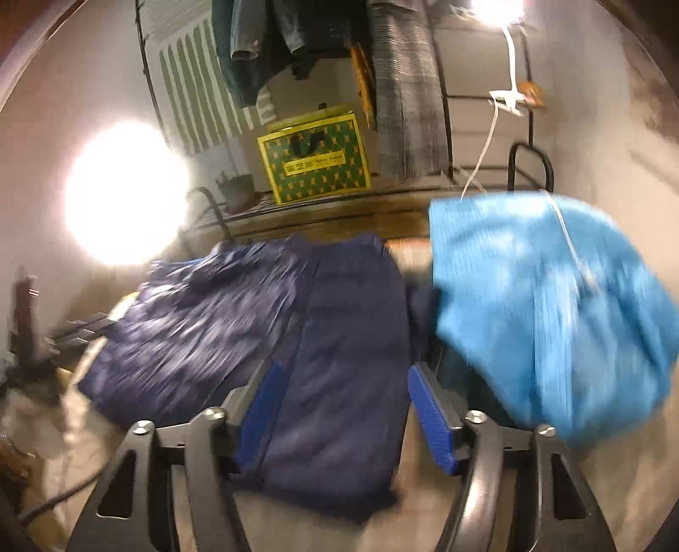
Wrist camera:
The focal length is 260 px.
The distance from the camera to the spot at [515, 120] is 867 mm.
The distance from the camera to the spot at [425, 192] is 824 mm.
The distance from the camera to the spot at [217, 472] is 50 mm.
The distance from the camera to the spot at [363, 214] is 1184 mm.
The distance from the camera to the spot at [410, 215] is 1102 mm.
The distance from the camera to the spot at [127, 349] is 344 mm.
